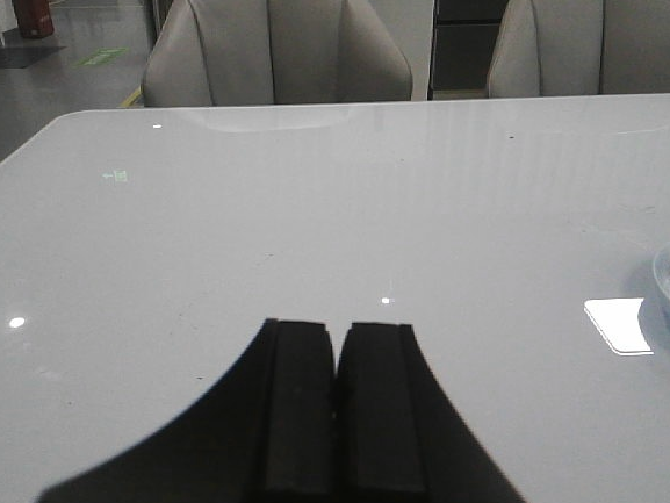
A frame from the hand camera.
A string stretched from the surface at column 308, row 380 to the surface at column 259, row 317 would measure thirty-one centimetres.
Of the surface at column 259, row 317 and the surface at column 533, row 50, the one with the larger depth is the surface at column 533, row 50.
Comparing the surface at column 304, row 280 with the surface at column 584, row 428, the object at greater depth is the surface at column 304, row 280.
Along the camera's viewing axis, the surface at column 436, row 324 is thirty-nine centimetres out.
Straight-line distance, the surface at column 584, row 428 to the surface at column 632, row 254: twenty-one centimetres.
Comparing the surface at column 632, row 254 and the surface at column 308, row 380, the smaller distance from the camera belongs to the surface at column 308, row 380.
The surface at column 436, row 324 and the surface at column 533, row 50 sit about eighty centimetres from each other.
